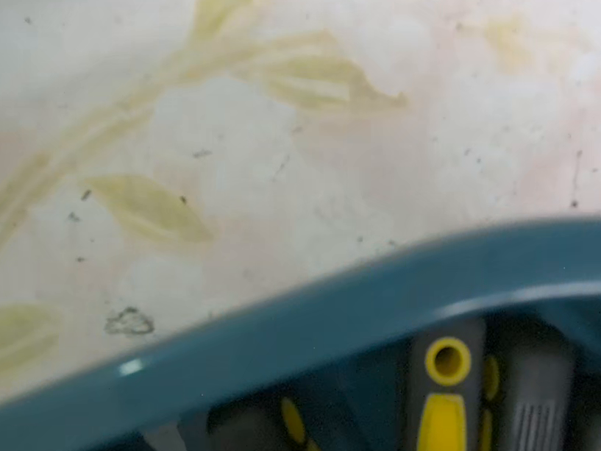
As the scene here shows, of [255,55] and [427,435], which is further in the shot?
[255,55]

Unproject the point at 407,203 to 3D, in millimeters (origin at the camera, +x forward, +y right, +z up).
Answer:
(103, 23, 4)

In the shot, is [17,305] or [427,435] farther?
[17,305]

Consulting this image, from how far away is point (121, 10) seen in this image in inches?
4.21

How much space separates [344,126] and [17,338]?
0.269 ft

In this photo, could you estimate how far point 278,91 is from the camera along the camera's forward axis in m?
0.10

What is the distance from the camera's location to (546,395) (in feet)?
0.25

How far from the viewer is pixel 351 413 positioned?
0.328 ft

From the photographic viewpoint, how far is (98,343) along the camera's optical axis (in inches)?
4.40

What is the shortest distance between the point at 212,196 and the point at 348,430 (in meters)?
0.05

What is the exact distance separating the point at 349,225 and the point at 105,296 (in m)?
0.05

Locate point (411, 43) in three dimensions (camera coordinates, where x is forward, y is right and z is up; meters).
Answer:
(0.101, 0.023, 0.034)

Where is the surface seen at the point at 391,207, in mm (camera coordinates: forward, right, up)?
(103, 20, 3)

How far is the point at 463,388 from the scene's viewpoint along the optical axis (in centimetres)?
7.8

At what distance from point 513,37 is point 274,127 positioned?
0.05m

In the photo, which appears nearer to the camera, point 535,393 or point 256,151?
point 535,393

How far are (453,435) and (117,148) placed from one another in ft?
0.28

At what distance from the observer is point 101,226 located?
110mm

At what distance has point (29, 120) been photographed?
110mm

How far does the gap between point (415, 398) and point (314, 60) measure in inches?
2.55

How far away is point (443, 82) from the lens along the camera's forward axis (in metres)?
0.10
